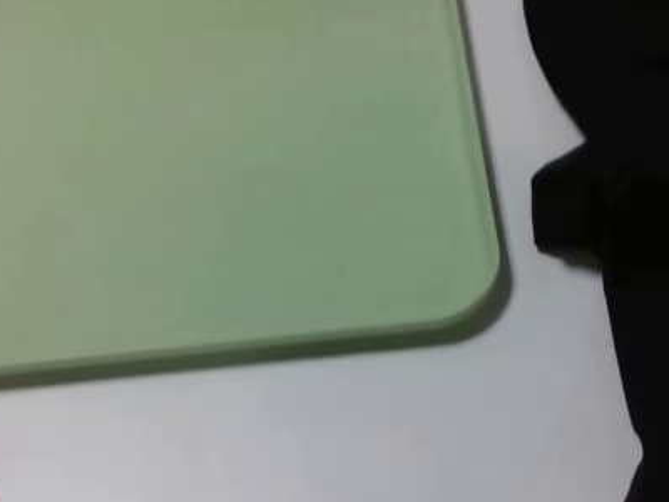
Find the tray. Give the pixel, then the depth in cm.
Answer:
(194, 126), 51.4 centimetres
